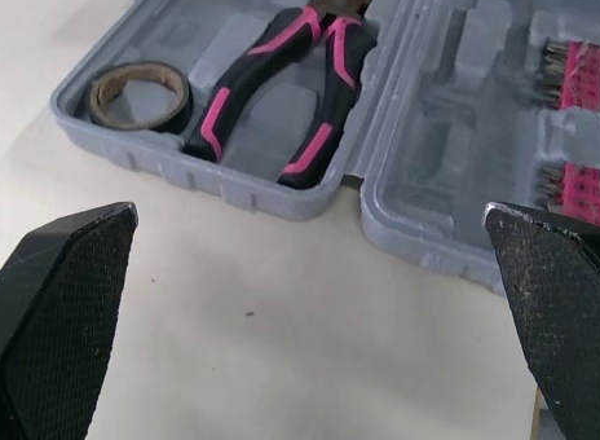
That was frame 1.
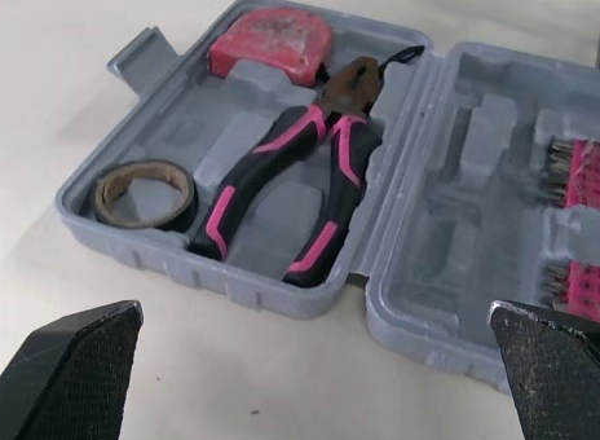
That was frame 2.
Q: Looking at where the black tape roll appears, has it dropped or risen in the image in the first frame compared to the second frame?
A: risen
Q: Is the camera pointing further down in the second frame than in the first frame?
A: no
